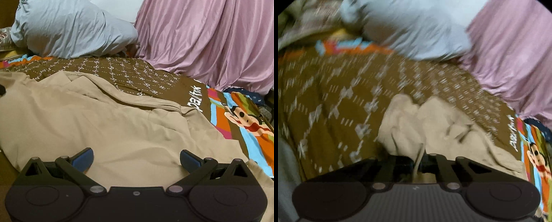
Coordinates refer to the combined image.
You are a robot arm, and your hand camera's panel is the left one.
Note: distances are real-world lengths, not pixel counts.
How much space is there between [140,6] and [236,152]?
5.265 feet

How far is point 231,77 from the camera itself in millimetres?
1069

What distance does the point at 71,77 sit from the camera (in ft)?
1.19

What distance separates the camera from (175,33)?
0.98 meters

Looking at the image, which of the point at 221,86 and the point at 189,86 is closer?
the point at 189,86

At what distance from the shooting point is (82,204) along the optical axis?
0.04m

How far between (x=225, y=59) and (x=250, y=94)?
430 mm

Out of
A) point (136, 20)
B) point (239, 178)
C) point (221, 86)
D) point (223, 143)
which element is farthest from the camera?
point (136, 20)

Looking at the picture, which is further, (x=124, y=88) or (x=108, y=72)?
(x=108, y=72)

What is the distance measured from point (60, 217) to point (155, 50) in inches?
52.31

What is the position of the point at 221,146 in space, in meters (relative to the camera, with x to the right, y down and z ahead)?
(0.190, 0.078, 0.249)

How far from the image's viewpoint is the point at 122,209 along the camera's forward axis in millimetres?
41

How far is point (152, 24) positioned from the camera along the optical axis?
1.12 m

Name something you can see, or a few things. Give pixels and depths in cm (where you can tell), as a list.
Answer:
- pink draped cloth (216, 41): 97.6 cm
- brown patterned bedspread (128, 74): 64.5 cm
- light blue pillow (68, 29): 60.4 cm
- patterned cushion (0, 39)
- large beige garment (102, 124)

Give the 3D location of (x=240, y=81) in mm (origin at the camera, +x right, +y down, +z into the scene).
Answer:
(1058, -324, 1041)

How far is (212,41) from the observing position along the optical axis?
983mm

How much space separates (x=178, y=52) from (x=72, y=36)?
0.80m

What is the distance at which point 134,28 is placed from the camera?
1.06 meters
